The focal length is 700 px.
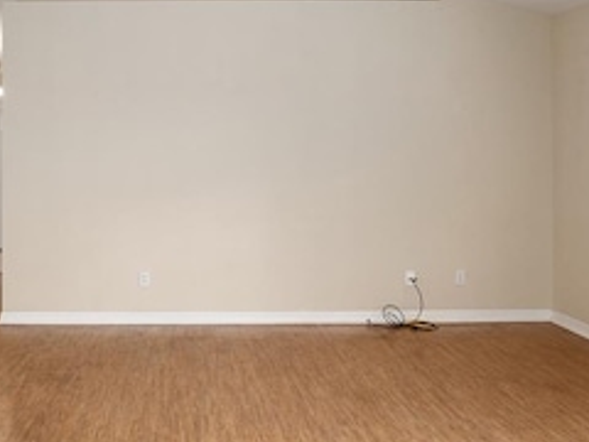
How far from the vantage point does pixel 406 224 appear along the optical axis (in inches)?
237

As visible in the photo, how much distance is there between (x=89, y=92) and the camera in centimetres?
544

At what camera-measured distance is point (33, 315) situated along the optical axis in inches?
216

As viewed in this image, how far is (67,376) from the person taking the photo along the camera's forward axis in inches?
170

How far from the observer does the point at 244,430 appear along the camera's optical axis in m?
3.65

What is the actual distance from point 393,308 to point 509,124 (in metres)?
1.79

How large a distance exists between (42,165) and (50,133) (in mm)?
267

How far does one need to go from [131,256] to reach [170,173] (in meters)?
0.75

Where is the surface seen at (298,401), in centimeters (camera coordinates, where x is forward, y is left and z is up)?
(412, 2, -99)

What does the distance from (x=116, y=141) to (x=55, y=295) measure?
135cm

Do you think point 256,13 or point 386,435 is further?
point 256,13

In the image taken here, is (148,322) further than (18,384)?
Yes

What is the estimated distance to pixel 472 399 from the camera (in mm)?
4326

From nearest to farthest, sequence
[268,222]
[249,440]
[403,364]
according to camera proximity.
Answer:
1. [249,440]
2. [403,364]
3. [268,222]

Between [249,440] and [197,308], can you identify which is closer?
[249,440]

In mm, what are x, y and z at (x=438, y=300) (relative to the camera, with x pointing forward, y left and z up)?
(6110, -1111, -619)

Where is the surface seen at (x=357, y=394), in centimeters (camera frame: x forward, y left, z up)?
(430, -32, -98)

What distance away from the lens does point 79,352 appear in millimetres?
4843

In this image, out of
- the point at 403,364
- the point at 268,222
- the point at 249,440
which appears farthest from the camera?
the point at 268,222

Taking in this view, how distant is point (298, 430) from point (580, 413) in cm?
155

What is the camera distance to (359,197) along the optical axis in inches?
233

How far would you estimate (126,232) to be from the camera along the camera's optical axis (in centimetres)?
560

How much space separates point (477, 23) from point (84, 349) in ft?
13.4
